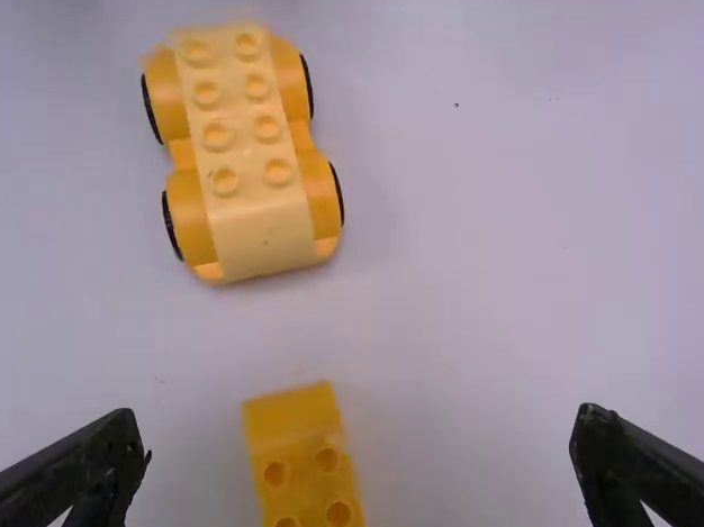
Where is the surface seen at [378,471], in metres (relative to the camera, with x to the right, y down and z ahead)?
(0.010, 0.076, 0.159)

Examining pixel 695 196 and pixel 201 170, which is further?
pixel 695 196

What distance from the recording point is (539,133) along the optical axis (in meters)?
0.209

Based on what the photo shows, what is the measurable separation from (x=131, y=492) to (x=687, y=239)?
24.2cm

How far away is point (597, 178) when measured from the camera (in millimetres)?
207

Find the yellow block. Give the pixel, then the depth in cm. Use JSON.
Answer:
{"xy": [303, 461], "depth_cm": 13.6}

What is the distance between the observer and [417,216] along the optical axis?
0.619 ft

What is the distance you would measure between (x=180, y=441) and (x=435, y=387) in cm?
9.5

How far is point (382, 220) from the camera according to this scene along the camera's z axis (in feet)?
0.610

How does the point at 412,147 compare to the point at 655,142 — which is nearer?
the point at 412,147

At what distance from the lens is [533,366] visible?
17.8 cm

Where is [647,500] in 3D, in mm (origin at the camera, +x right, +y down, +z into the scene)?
(48, 39, 70)

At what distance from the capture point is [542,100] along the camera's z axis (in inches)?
8.45

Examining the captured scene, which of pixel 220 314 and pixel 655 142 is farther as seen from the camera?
pixel 655 142

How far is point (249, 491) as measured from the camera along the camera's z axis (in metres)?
0.152

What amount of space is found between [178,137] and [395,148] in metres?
0.090

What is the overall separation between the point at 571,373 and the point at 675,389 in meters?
0.048

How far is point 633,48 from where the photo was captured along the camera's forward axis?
233 mm
